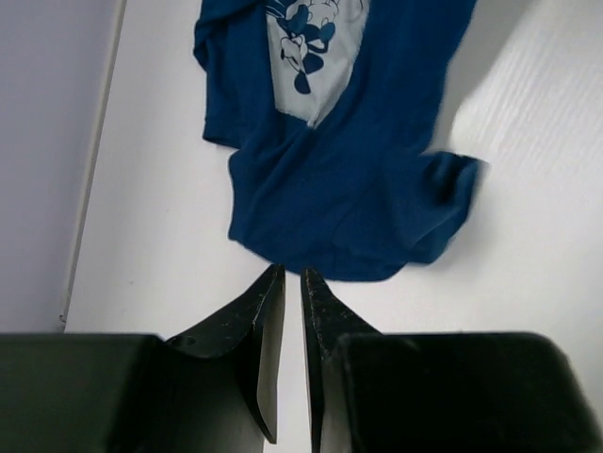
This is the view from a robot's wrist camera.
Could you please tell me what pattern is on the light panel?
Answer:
A dark blue floral-like print
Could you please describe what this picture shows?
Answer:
A dark blue piece of clothing with a pale printed panel lies crumpled on a white surface, with the dark jaws of a gripper in front of it.
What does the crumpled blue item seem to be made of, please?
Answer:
Soft fabric
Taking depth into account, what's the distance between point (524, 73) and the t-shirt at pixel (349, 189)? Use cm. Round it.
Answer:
The estimated distance from the t-shirt at pixel (349, 189) to point (524, 73) is 18 centimetres.
